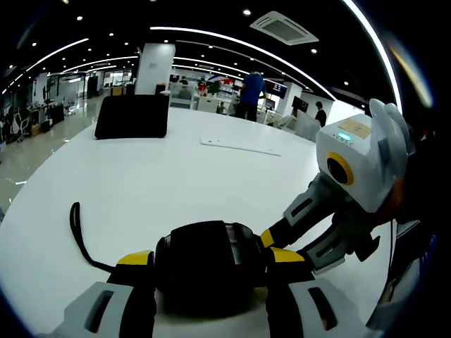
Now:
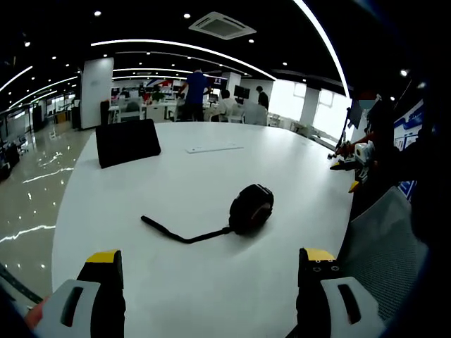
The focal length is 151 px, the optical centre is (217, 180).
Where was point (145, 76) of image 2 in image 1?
[207, 70]
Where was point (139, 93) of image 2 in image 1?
[199, 85]
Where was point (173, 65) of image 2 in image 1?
[235, 63]
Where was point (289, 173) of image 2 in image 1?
hidden
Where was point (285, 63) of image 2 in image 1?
[346, 83]
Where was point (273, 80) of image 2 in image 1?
[333, 100]
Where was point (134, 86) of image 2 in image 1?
[195, 77]
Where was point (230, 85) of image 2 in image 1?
[289, 95]
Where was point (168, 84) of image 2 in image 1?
[230, 82]
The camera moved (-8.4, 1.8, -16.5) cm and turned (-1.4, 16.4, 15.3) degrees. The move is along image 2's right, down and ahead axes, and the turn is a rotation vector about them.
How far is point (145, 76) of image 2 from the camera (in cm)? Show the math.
Same point in image 1: (207, 70)
Lens distortion: too large to triangulate
Estimated depth ≈ 473.7 cm
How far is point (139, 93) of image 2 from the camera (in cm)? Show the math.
Same point in image 1: (199, 85)
Lens distortion: too large to triangulate
Estimated depth ≈ 479.3 cm
